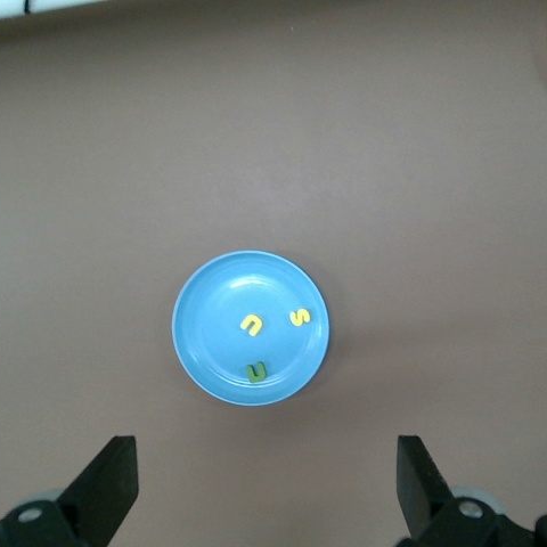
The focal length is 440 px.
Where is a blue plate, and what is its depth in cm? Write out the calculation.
Location: (248, 364)
Opposite edges: (195, 272), (306, 383)
Apparent size = √((306 - 195)² + (383 - 272)²) = 157 px
Real size ≈ 19.7 cm
Depth = focal length × real size / apparent size = 440 × 19.7 / 157 = 55.2 cm
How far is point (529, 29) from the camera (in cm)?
55.1
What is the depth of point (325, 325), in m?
0.555
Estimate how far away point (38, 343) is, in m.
0.587
